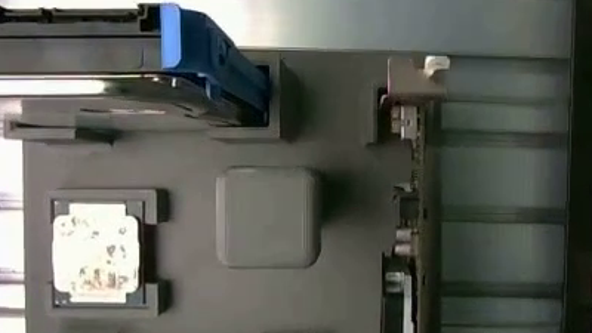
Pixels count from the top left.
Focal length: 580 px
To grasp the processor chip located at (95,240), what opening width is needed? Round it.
4 centimeters
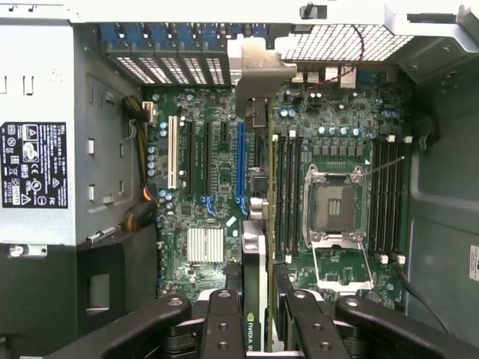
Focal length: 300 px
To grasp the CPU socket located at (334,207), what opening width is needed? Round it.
8 centimeters
